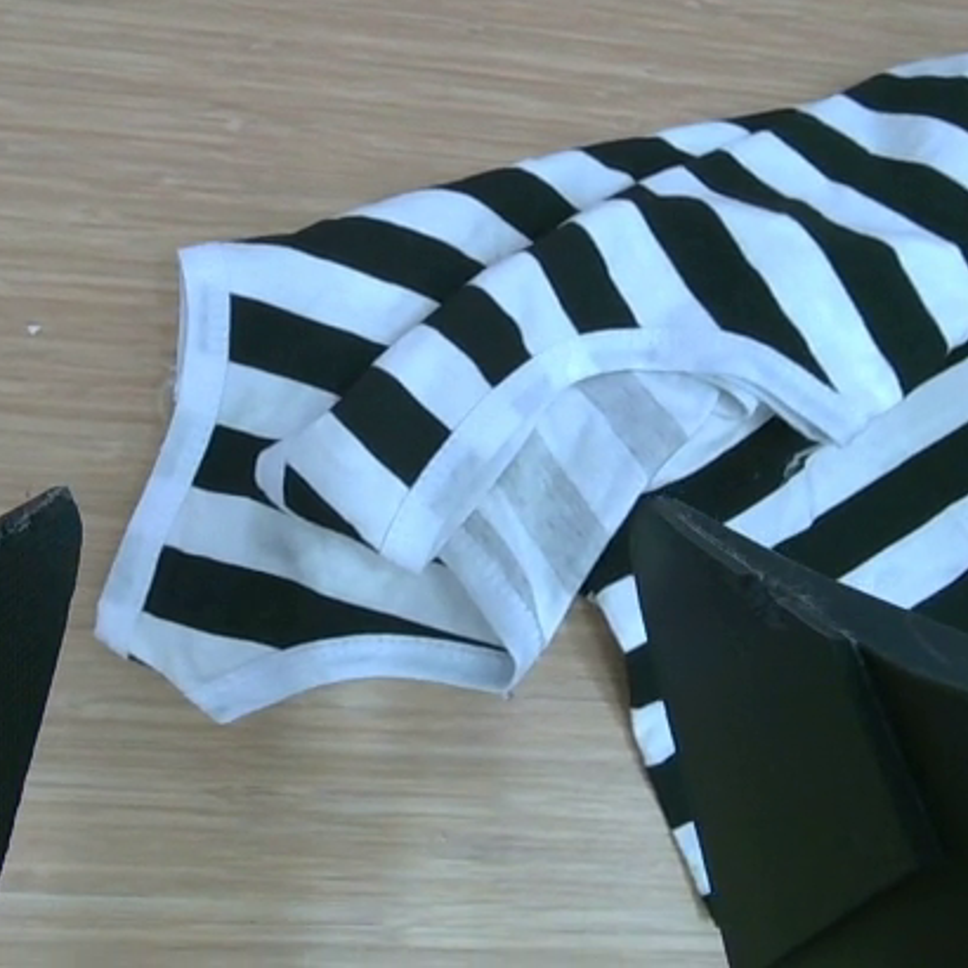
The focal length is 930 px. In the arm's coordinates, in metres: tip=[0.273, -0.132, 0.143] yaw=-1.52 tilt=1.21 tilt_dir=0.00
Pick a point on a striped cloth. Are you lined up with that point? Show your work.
Striped cloth: at (832, 319)
Going straight down, the gripper lands at: (317, 610)
Offset right in the picture ≈ 0.148 m
Offset up in the picture ≈ 0.081 m
Picture right, in the arm's axes = (cos(yaw), sin(yaw)) = (cos(-1.52), sin(-1.52)) = (0.051, -0.999)
Picture up, in the arm's axes = (-sin(yaw), cos(yaw)) = (0.999, 0.051)
Move = offset right * picture right + offset up * picture up = 0.148 * (0.051, -0.999) + 0.081 * (0.999, 0.051) = (0.088, -0.144) m
Target = tip + move = (0.273, -0.132) + (0.088, -0.144) = (0.361, -0.276) m
Distance to move = sqrt(0.088^2 + (-0.144)^2) = 0.169 m
Lined up (within 0.02 m)? 0.169 >= 0.02, so no
